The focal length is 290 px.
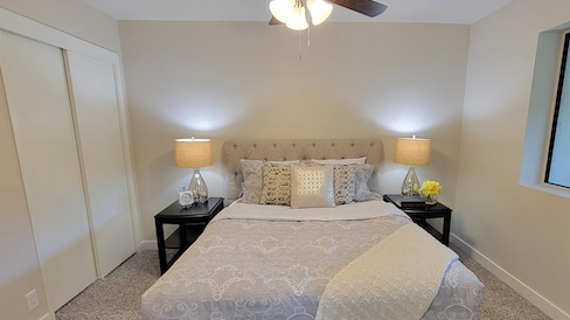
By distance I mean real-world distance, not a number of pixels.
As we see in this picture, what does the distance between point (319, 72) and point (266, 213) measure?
1639mm

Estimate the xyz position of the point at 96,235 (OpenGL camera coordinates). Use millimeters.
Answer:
(-1688, -696, -2805)

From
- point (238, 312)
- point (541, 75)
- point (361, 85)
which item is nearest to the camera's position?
point (238, 312)

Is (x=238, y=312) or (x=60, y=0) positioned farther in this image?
(x=60, y=0)

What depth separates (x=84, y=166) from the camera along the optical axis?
2694 mm

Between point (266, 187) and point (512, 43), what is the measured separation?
2.53 metres

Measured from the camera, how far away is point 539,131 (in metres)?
2.26

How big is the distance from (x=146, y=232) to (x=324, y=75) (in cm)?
266

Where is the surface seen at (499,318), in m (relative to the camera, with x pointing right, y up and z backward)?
(1.59, -1.17, -1.94)

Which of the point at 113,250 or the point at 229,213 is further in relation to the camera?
the point at 113,250

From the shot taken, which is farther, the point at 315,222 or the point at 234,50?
the point at 234,50

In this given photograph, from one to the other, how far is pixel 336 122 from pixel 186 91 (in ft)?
5.36

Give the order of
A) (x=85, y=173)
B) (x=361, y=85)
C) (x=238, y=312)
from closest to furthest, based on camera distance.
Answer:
(x=238, y=312) → (x=85, y=173) → (x=361, y=85)

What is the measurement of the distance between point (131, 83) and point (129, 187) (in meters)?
1.08

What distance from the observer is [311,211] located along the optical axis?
251cm

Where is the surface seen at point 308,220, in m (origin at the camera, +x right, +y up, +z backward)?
(0.20, -0.49, -2.31)

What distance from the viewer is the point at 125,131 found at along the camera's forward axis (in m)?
3.24

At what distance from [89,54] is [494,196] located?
3877 millimetres

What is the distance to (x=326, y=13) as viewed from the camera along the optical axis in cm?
177

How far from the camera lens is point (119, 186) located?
3.16m

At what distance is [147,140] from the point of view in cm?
334

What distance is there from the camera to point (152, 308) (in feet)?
4.49

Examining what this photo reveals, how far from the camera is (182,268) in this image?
63.1 inches
